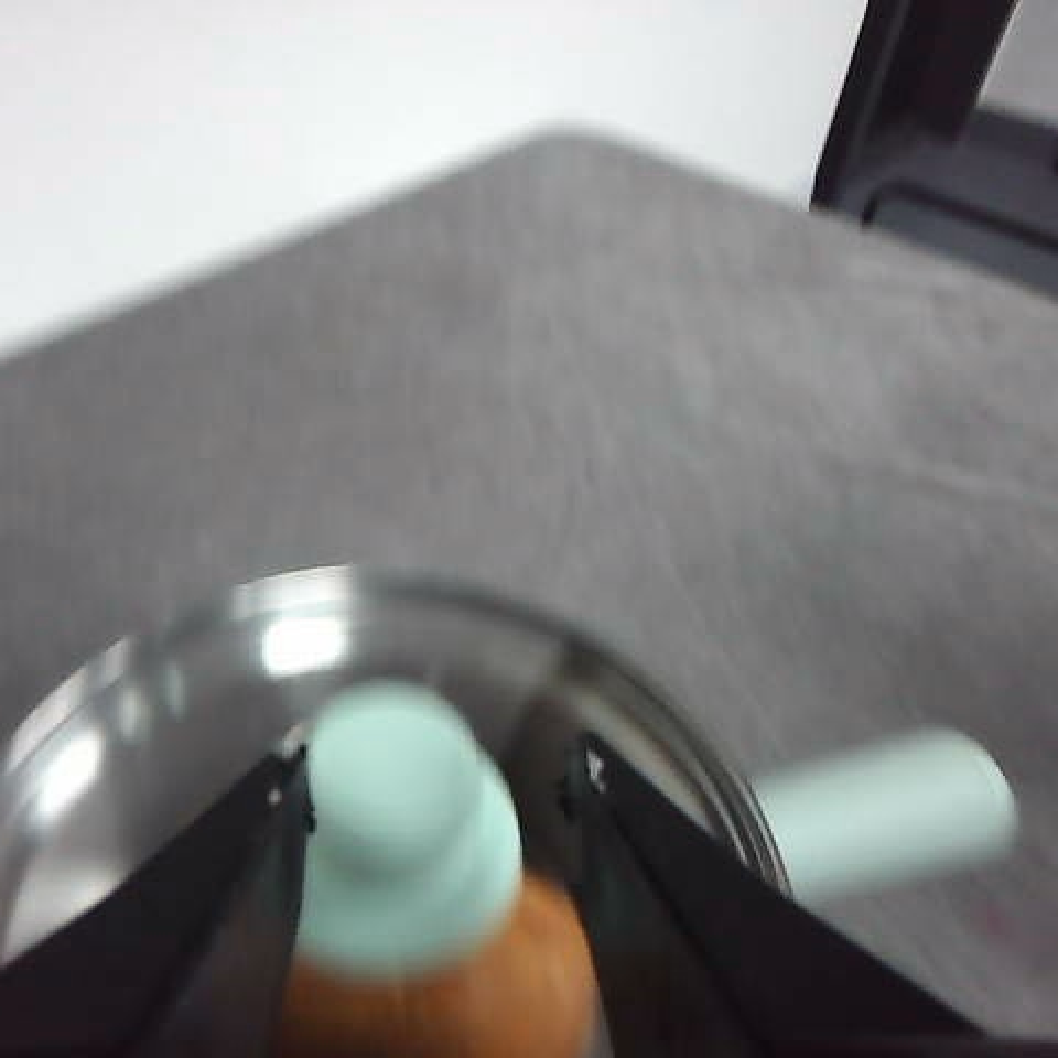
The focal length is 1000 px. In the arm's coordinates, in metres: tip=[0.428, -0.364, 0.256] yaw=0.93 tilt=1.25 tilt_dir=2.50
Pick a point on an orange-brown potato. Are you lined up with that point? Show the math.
Orange-brown potato: at (437, 990)
Where the gripper would land if it went straight down: (437, 1050)
Gap right in the picture ≈ 0.000 m
Gap up in the picture ≈ 0.009 m
Picture right, in the arm's axes = (cos(yaw), sin(yaw)) = (cos(0.93), sin(0.93)) = (0.598, 0.802)
Picture up, in the arm's axes = (-sin(yaw), cos(yaw)) = (-0.802, 0.598)
Move = gap right × picture right + gap up × picture up = 0.000 × (0.598, 0.802) + 0.009 × (-0.802, 0.598) = (-0.007, 0.005) m
New position = tip + move = (0.428, -0.364) + (-0.007, 0.005) = (0.421, -0.359) m
Length of the move = √((-0.007)² + 0.005²) = 0.009 m
Lined up (within 0.02 m)? 0.009 < 0.02, so yes
